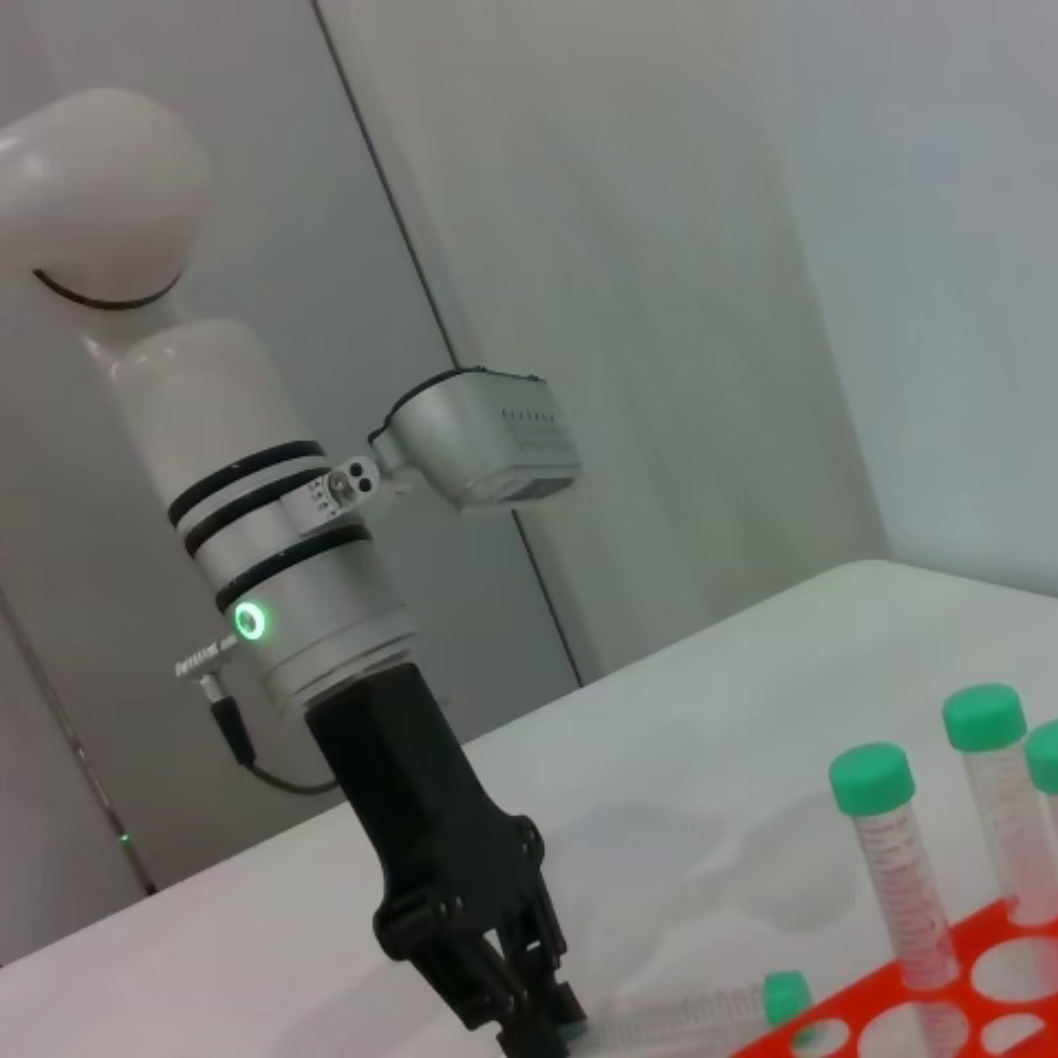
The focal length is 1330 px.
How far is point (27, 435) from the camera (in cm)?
154.2
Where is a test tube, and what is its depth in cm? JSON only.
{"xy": [981, 717], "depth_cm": 34.1}
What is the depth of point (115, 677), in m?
1.618
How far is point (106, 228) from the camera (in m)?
0.418
